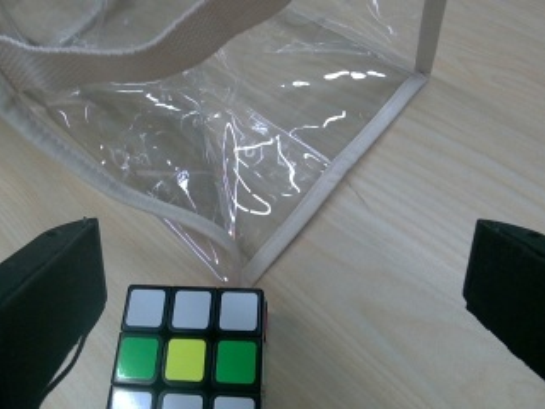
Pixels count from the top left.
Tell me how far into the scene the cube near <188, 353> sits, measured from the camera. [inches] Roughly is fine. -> Depth: 5 in.
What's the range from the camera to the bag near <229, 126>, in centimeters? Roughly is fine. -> It's about 25 cm away.
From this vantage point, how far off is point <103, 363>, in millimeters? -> I'd say 188 mm.
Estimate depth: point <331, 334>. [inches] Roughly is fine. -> 8 in, roughly.
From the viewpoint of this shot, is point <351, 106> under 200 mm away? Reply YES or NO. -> NO.
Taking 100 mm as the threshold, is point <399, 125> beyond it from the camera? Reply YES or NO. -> YES.
